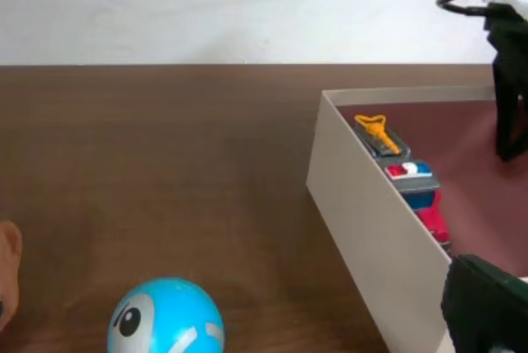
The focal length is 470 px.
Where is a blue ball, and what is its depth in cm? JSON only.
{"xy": [167, 323], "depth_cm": 22.0}
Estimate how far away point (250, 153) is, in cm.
44.9
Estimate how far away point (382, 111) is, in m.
0.380
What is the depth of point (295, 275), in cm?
32.3
